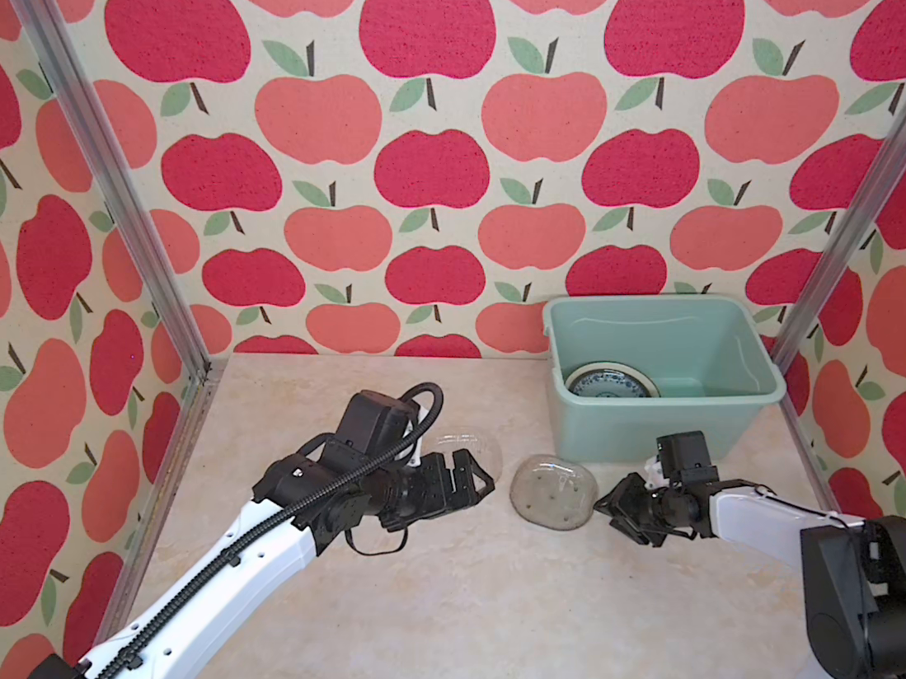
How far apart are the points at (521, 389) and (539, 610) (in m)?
0.459
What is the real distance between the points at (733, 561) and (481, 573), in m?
0.402
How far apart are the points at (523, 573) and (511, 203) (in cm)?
61.0
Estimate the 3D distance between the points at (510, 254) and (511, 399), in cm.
27.5
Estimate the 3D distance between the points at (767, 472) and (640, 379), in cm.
27.6
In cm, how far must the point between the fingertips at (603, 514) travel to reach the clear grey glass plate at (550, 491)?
10.6
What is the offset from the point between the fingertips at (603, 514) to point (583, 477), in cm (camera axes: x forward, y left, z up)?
7.1, 1.7, 5.3
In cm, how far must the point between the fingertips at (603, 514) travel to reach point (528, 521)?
12.1
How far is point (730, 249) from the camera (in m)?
1.077
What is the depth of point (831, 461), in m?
1.101
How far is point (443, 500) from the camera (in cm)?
65.1
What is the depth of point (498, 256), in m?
1.092
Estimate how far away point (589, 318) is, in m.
1.099
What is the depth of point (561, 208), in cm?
102.5
